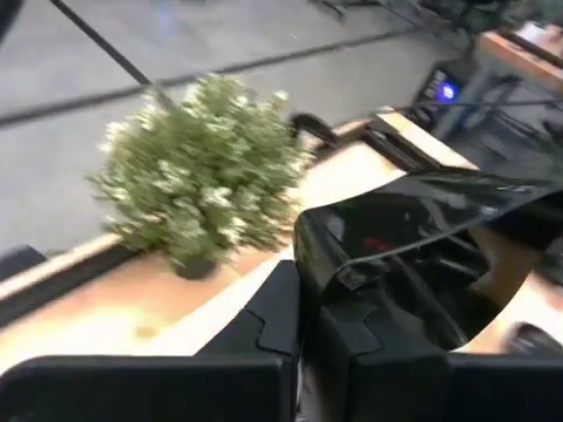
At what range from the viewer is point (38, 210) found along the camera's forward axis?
1332mm

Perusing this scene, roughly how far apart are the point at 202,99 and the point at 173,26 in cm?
278.6

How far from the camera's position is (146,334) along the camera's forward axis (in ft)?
1.217

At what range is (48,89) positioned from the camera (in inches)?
71.15

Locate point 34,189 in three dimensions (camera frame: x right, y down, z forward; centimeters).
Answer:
(-93.6, -8.2, 138.8)

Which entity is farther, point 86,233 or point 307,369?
point 86,233

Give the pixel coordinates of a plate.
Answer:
(414, 264)

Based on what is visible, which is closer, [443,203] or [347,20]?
[443,203]

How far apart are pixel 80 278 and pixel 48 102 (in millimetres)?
1741

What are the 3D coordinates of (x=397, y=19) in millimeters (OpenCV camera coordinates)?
(1287, -2146, 4310)

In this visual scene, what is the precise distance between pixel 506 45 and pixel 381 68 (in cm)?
167.3

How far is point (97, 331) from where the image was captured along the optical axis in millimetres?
359

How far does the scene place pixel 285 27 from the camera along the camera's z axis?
3.266 metres

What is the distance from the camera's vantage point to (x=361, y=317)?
0.071m

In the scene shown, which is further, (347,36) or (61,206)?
(347,36)

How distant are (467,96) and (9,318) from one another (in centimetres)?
207.7

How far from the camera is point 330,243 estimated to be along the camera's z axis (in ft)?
0.301

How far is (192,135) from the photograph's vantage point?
0.938 ft
